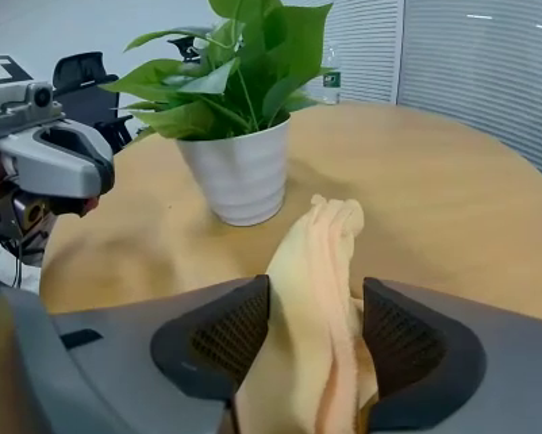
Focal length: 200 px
Depth to the white pot at pixel (234, 172), please. (in inches)
6.4 inches.
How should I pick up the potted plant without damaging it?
Hold it by the sides of its pot and keep it upright, rather than pulling on the leaves.
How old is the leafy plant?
Can't tell from the photo.
What's the distance to pixel (189, 11) from the camera position? (in inches)
62.9 inches.
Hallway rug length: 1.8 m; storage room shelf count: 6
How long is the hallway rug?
1.8 m
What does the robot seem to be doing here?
It seems to be holding a cloth in its gripper near a potted plant, perhaps to wipe the table or the leaves.
